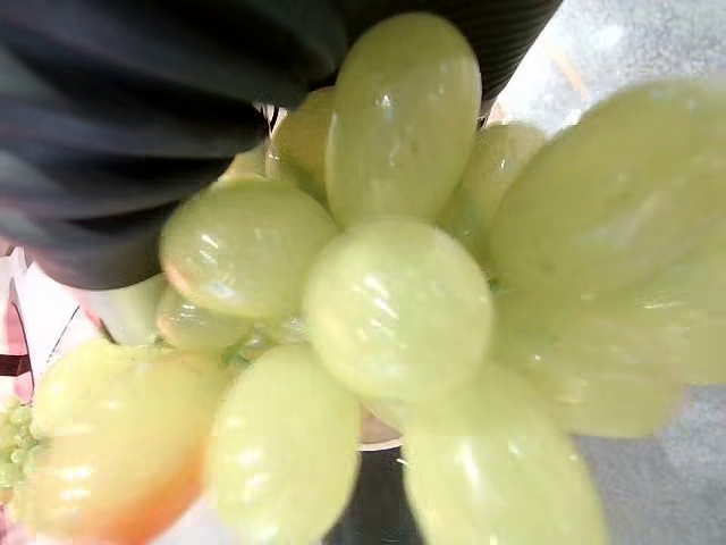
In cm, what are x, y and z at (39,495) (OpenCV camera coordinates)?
(-6.0, 4.0, 7.1)

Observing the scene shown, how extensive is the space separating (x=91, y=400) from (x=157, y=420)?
0.01 metres

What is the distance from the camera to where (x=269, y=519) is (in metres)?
0.06

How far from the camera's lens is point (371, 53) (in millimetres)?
58

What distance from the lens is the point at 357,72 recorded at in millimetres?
59

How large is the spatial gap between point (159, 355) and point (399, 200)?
0.191 feet

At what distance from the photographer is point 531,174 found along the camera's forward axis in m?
0.06

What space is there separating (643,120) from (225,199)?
64 mm

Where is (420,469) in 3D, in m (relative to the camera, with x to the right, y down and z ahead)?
(0.013, 0.031, 0.063)

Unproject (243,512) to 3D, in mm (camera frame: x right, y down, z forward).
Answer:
(-18, 38, 63)

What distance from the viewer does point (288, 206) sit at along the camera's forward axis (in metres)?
0.07

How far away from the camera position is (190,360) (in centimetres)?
7.8

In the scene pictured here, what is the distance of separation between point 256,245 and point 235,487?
0.04 metres

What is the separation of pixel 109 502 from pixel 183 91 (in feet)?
0.24

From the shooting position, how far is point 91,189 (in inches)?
1.86

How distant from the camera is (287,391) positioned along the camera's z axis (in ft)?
0.22

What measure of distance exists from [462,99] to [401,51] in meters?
0.01

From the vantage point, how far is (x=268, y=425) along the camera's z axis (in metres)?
0.07
